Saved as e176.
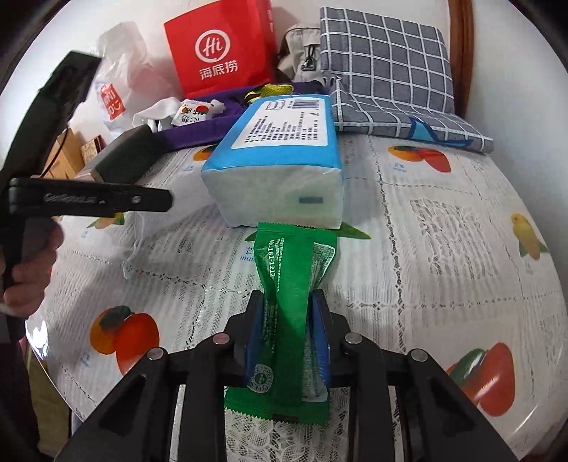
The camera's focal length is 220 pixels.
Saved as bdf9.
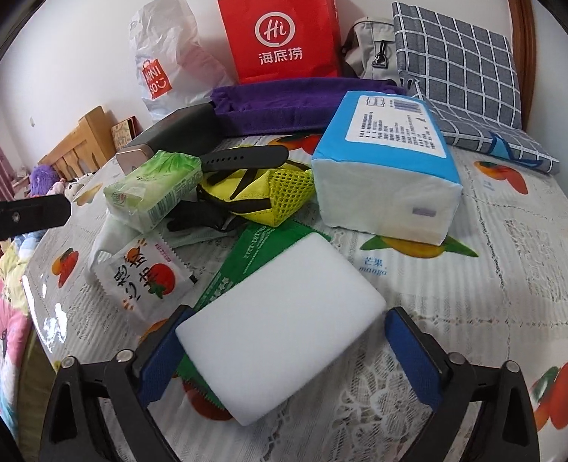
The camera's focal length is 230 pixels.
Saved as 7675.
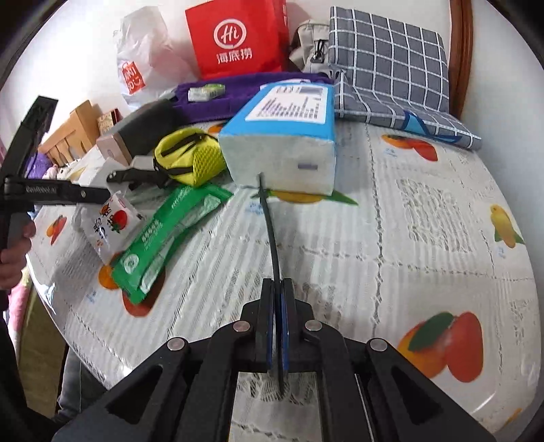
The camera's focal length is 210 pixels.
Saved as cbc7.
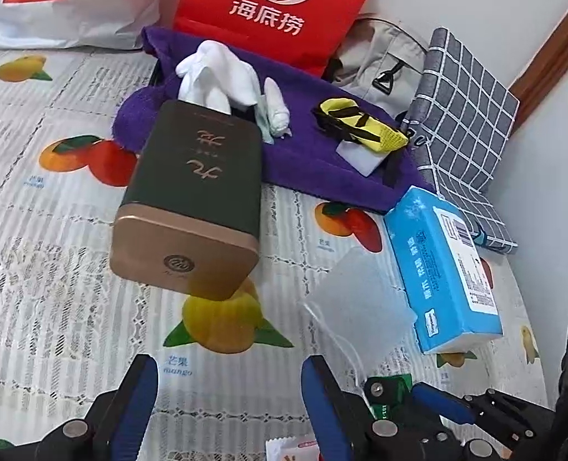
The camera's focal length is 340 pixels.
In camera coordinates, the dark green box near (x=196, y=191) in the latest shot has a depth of 0.182 metres.
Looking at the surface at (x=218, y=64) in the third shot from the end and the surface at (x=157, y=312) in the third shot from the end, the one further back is the surface at (x=218, y=64) in the third shot from the end.
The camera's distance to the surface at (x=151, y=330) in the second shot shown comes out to 0.125 metres.
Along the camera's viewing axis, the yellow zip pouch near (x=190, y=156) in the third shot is 0.173 metres out.
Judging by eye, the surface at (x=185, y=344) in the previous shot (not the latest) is 0.064 metres from the camera.
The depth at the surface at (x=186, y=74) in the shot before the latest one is 0.413 metres.
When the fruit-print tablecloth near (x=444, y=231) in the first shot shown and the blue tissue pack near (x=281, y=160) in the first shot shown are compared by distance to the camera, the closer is the blue tissue pack.
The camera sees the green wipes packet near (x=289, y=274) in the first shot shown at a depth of 0.121 metres.
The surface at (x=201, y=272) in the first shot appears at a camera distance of 0.143 metres.
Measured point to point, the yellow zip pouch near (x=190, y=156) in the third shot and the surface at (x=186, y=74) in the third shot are 0.464 metres apart.
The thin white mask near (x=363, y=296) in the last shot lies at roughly 0.285 metres from the camera.
